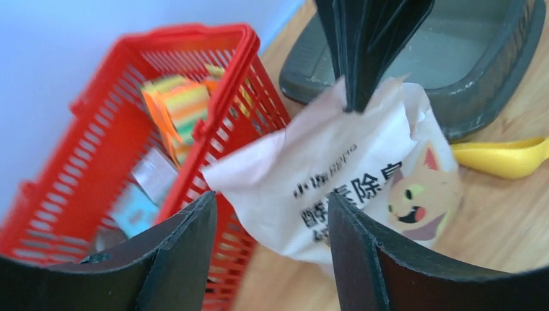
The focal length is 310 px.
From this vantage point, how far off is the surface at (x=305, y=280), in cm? 45.8 centimetres
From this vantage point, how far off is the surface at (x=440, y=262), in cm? 7.9 centimetres
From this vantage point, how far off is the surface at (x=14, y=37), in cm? 47.1 centimetres
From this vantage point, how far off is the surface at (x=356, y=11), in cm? 16.6 centimetres
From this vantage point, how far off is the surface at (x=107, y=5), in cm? 52.8 centimetres
